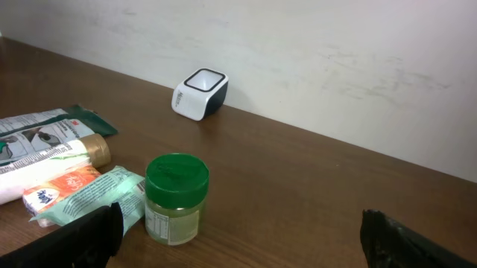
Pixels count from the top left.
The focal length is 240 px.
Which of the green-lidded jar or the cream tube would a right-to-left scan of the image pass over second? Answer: the cream tube
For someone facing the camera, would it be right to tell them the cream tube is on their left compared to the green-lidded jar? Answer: no
